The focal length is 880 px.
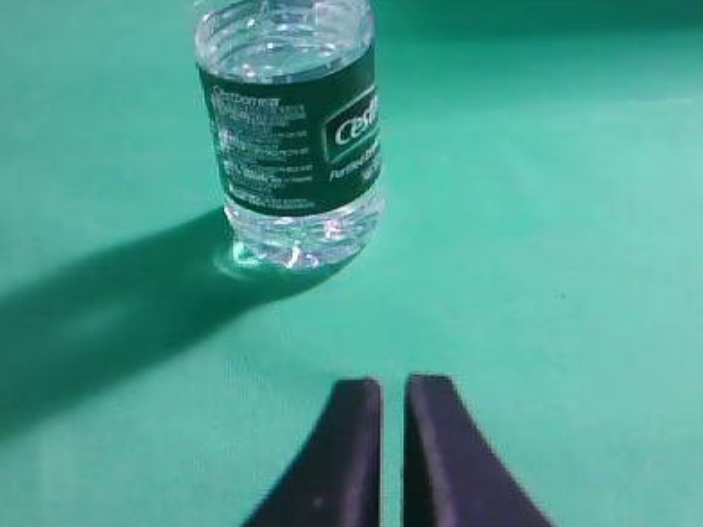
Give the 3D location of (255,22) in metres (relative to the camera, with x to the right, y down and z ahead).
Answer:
(-0.028, -0.072, 0.259)

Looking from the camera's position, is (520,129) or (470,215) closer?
(470,215)

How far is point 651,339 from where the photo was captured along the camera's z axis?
0.958 feet

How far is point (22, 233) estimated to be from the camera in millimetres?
357

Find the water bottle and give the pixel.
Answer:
[282, 47]

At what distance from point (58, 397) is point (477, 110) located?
0.713ft

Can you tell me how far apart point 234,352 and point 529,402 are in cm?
10.0

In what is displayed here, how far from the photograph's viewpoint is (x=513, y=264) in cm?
32.3

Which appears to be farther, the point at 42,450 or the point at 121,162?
the point at 121,162

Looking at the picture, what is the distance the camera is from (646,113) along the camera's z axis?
388mm

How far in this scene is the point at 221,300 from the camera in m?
0.320

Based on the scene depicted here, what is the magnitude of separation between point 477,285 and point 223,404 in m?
0.098

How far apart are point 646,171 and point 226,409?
196mm

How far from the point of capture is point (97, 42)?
18.59 inches

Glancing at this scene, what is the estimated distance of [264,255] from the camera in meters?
0.324

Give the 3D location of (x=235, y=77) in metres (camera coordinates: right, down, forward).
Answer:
(-0.035, -0.057, 0.269)

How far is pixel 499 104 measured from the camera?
40.2cm

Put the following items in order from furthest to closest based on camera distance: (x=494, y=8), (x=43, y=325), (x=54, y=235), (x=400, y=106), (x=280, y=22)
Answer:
(x=494, y=8), (x=400, y=106), (x=54, y=235), (x=43, y=325), (x=280, y=22)
